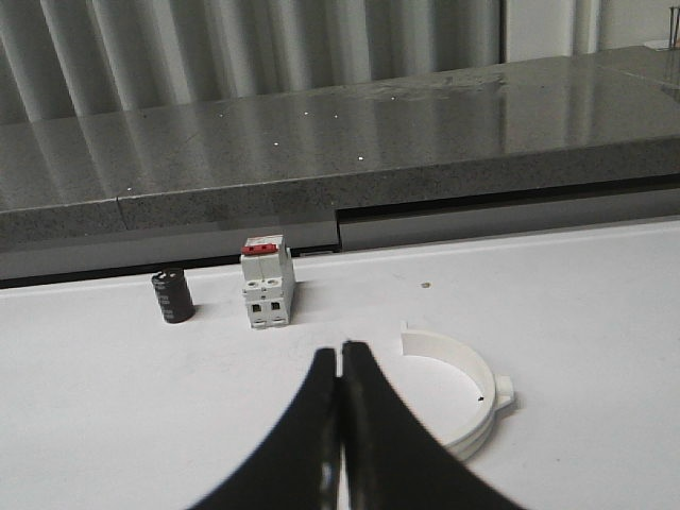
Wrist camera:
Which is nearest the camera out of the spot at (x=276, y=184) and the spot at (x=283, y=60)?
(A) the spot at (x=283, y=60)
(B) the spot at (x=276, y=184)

B

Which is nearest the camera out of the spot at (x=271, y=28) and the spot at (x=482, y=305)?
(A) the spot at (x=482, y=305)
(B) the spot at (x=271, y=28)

A

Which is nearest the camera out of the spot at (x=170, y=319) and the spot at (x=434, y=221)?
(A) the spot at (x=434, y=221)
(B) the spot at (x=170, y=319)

B

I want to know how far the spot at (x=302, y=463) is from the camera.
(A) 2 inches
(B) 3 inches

B

